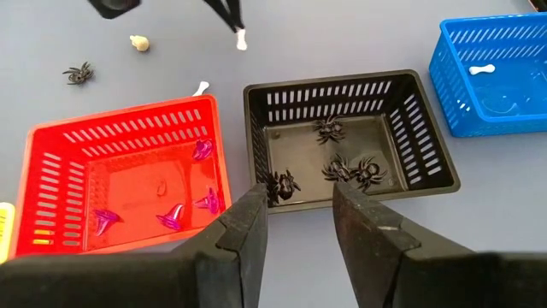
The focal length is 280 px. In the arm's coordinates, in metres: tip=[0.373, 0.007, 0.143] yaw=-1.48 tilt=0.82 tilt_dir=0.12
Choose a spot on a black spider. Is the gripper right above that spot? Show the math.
Black spider: pixel (282, 183)
Going straight down, the gripper lands at: (289, 250)
Gap right in the picture ≈ -0.006 m
Gap up in the picture ≈ 0.059 m
Picture right, in the arm's axes = (cos(yaw), sin(yaw)) = (cos(-1.48), sin(-1.48)) = (0.091, -0.996)
Picture up, in the arm's axes = (-sin(yaw), cos(yaw)) = (0.996, 0.091)
Move = gap right × picture right + gap up × picture up = -0.006 × (0.091, -0.996) + 0.059 × (0.996, 0.091) = (0.058, 0.011) m
Target = tip + move = (0.373, 0.007) + (0.058, 0.011) = (0.431, 0.018) m
Distance to move = √(0.058² + 0.011²) = 0.059 m
Lined up (within 0.02 m)? 0.059 ≥ 0.02, so no
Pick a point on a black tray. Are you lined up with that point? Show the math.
Black tray: pixel (427, 145)
Going straight down, the gripper lands at: (289, 250)
Gap right in the picture ≈ 0.117 m
Gap up in the picture ≈ 0.078 m
Picture right, in the arm's axes = (cos(yaw), sin(yaw)) = (cos(-1.48), sin(-1.48)) = (0.091, -0.996)
Picture up, in the arm's axes = (-sin(yaw), cos(yaw)) = (0.996, 0.091)
Move = gap right × picture right + gap up × picture up = 0.117 × (0.091, -0.996) + 0.078 × (0.996, 0.091) = (0.088, -0.109) m
Target = tip + move = (0.373, 0.007) + (0.088, -0.109) = (0.461, -0.102) m
Distance to move = √(0.088² + (-0.109)²) = 0.140 m
Lined up (within 0.02 m)? 0.140 ≥ 0.02, so no
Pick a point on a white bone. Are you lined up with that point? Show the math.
White bone: pixel (483, 70)
Going straight down, the gripper lands at: (289, 250)
Gap right in the picture ≈ 0.216 m
Gap up in the picture ≈ 0.183 m
Picture right, in the arm's axes = (cos(yaw), sin(yaw)) = (cos(-1.48), sin(-1.48)) = (0.091, -0.996)
Picture up, in the arm's axes = (-sin(yaw), cos(yaw)) = (0.996, 0.091)
Move = gap right × picture right + gap up × picture up = 0.216 × (0.091, -0.996) + 0.183 × (0.996, 0.091) = (0.202, -0.198) m
Target = tip + move = (0.373, 0.007) + (0.202, -0.198) = (0.575, -0.191) m
Distance to move = √(0.202² + (-0.198)²) = 0.283 m
Lined up (within 0.02 m)? 0.283 ≥ 0.02, so no
